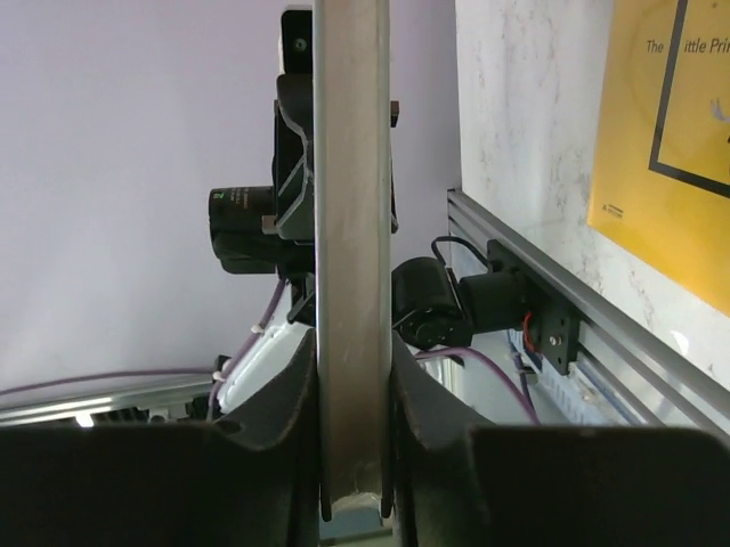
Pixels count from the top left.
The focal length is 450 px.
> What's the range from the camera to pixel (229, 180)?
70.0 cm
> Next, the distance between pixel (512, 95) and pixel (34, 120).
65.6 cm
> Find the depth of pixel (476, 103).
54.7 cm
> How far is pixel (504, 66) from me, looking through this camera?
44.9 cm
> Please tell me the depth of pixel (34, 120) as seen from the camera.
63.9 cm
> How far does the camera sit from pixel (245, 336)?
81.4 cm
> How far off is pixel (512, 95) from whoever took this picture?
44.4 cm
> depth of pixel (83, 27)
60.1 cm
